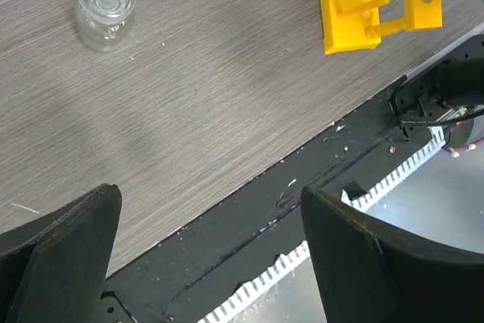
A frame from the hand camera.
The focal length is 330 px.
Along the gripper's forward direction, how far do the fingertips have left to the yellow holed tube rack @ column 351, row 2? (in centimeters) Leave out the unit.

28.8

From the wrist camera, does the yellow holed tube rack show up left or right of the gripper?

right

